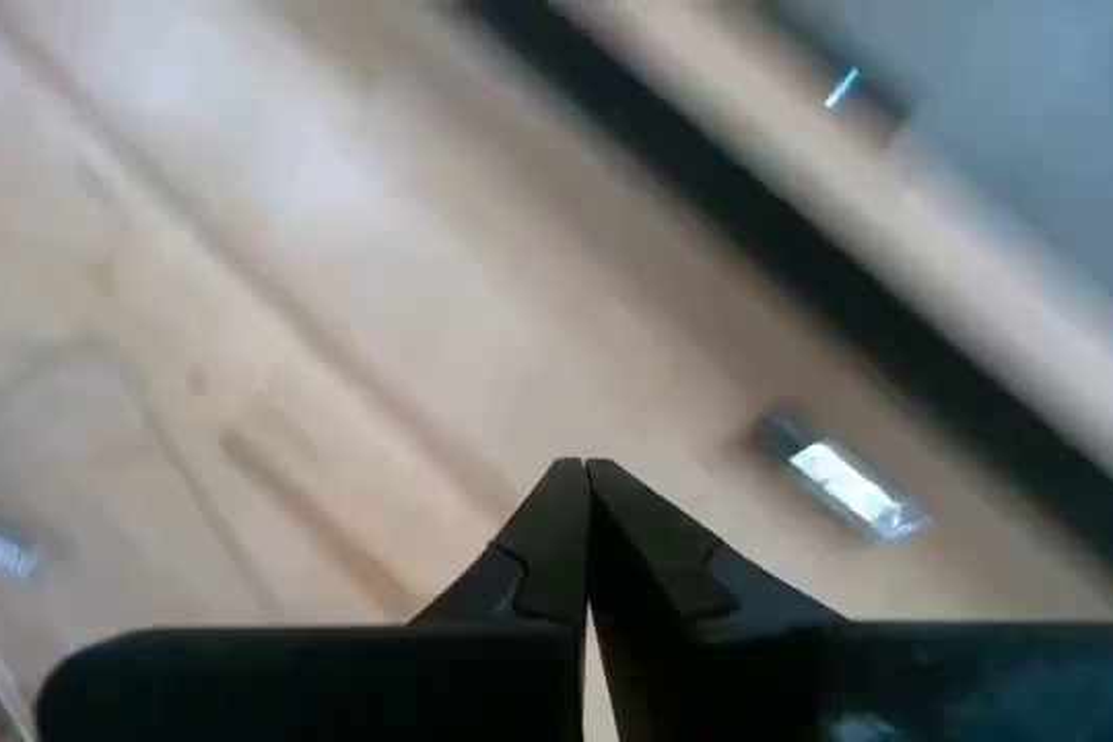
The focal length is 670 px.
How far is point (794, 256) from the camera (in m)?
0.165
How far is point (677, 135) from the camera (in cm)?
16.8
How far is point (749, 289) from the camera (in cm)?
16.9
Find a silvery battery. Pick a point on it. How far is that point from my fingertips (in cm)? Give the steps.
Where the fingertips would meet: pixel (588, 486), depth ≈ 10.9 cm
Silvery battery: pixel (829, 470), depth ≈ 16.9 cm
Ahead = object depth - fingertip depth = 16.9 - 10.9 = 6.0 cm
Right of the fingertips ≈ 6.7 cm
Down from the fingertips ≈ 0.7 cm
Distance = √(ahead² + right² + down²) = √(6.0² + 6.7² + 0.7²) = 9.0 cm
